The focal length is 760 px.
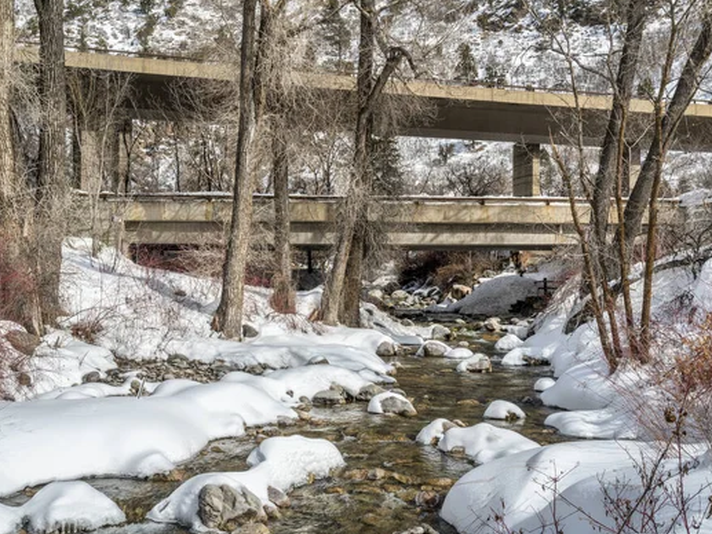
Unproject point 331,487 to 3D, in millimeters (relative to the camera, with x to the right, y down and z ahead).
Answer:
(-244, 2174, 7465)

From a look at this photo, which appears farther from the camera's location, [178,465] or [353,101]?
[353,101]

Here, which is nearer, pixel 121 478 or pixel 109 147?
pixel 121 478

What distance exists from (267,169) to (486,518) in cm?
1766

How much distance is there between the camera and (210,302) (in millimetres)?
18585

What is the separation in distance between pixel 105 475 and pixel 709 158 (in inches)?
1591

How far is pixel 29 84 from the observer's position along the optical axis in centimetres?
1368

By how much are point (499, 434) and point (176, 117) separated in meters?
25.4

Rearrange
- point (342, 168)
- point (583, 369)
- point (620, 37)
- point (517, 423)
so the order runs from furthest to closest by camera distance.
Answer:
1. point (342, 168)
2. point (620, 37)
3. point (583, 369)
4. point (517, 423)

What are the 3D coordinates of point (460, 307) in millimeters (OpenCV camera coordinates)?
(4402, 1707, 31877)

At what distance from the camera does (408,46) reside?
17652mm

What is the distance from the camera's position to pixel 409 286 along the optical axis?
141ft

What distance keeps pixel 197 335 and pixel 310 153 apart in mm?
6471

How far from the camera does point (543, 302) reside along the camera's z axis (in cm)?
2861

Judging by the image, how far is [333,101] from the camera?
809 inches

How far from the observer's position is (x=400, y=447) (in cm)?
899

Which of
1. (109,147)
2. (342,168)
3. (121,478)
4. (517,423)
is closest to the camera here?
(121,478)

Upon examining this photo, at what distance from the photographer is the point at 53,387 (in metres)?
10.5

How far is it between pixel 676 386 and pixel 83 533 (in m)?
5.53

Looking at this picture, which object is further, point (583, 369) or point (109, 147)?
point (109, 147)

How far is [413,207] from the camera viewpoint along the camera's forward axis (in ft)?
83.4

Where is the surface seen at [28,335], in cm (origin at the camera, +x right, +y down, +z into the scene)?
(-509, 106, 1179)

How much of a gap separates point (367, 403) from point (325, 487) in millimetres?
4206
